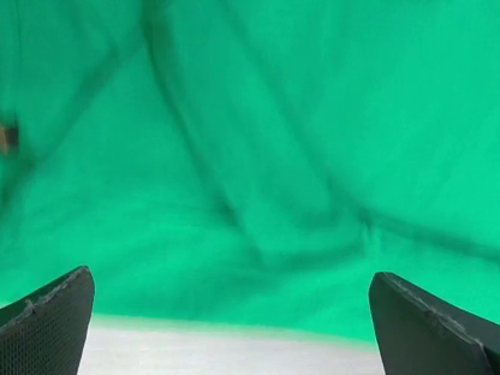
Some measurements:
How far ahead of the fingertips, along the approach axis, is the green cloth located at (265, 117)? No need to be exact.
14cm
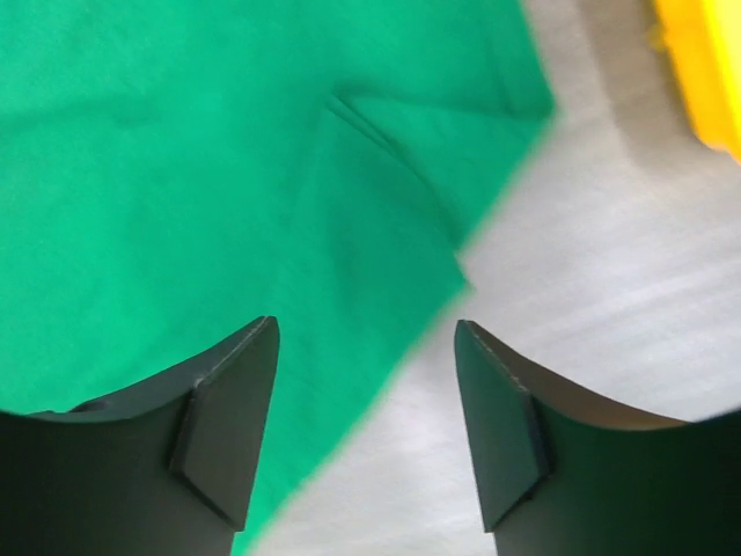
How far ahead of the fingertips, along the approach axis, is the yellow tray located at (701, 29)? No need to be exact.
7cm
